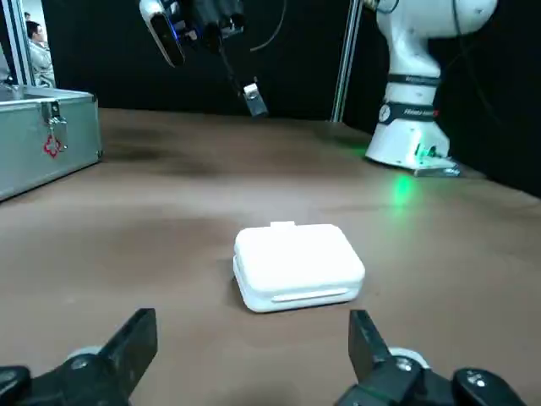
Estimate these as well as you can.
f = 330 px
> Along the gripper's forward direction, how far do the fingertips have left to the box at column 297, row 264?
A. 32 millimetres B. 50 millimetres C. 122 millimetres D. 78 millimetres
C
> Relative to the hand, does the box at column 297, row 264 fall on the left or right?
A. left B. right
B
